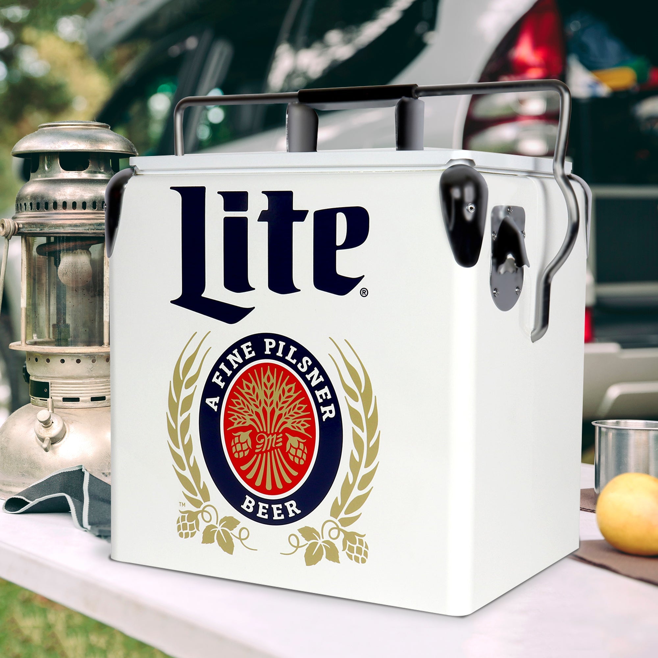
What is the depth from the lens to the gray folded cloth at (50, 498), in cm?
166.6
